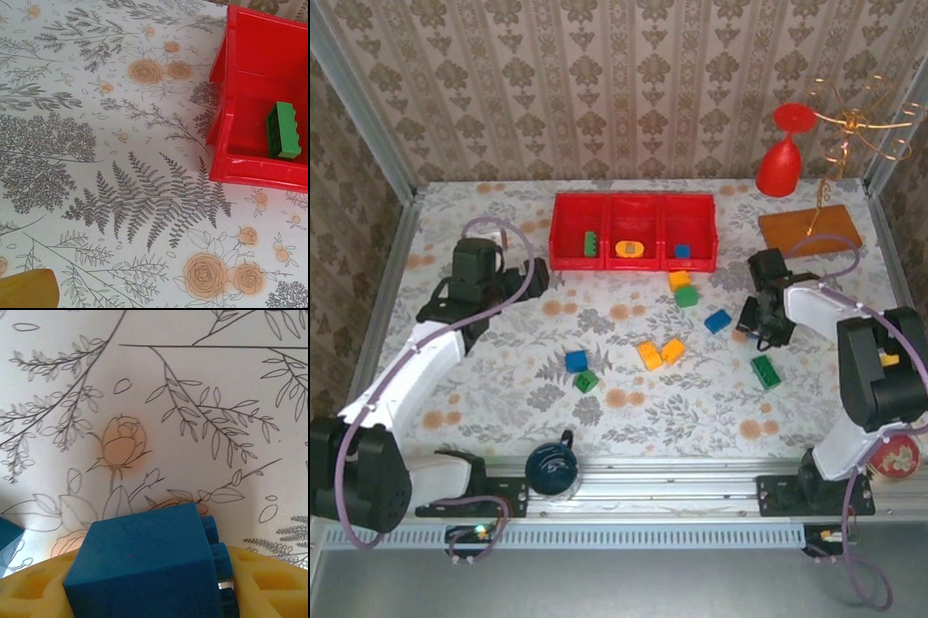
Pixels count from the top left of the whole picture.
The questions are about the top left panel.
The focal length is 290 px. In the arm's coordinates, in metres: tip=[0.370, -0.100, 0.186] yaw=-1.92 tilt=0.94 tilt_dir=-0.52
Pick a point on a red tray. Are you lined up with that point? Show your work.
Red tray: at (265, 172)
Going straight down, the gripper lands at: (155, 306)
Offset right in the picture: about 0.094 m
Offset up in the picture: about 0.113 m
Picture right, in the arm's axes = (cos(yaw), sin(yaw)) = (cos(-1.92), sin(-1.92)) = (-0.342, -0.940)
Picture up, in the arm's axes = (-sin(yaw), cos(yaw)) = (0.940, -0.342)
Move = offset right * picture right + offset up * picture up = 0.094 * (-0.342, -0.940) + 0.113 * (0.940, -0.342) = (0.074, -0.127) m
New position = tip + move = (0.370, -0.100) + (0.074, -0.127) = (0.444, -0.227) m
Distance to move = sqrt(0.074^2 + (-0.127)^2) = 0.147 m
Lined up (within 0.02 m)? 0.147 >= 0.02, so no
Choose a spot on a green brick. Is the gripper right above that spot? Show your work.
Green brick: at (284, 130)
Going straight down, the gripper lands at: (155, 306)
Offset right in the picture: about 0.124 m
Offset up in the picture: about 0.166 m
Picture right, in the arm's axes = (cos(yaw), sin(yaw)) = (cos(-1.92), sin(-1.92)) = (-0.342, -0.940)
Picture up, in the arm's axes = (-sin(yaw), cos(yaw)) = (0.940, -0.342)
Move = offset right * picture right + offset up * picture up = 0.124 * (-0.342, -0.940) + 0.166 * (0.940, -0.342) = (0.114, -0.173) m
New position = tip + move = (0.370, -0.100) + (0.114, -0.173) = (0.484, -0.273) m
Distance to move = sqrt(0.114^2 + (-0.173)^2) = 0.207 m
Lined up (within 0.02 m)? 0.207 >= 0.02, so no
